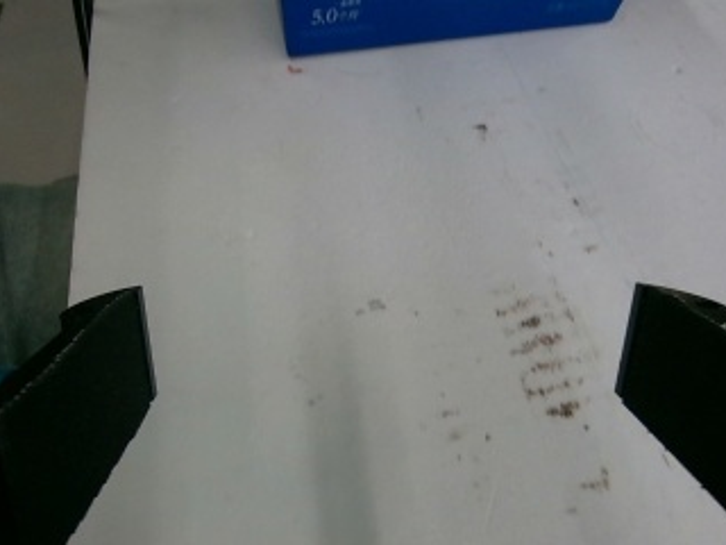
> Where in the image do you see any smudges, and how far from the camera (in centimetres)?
(536, 341), 25.8 centimetres
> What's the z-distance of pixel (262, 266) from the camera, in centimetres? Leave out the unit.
27.2
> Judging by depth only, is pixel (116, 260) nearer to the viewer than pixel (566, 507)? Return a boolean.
False
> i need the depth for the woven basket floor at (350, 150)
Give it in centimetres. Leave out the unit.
Not in the image
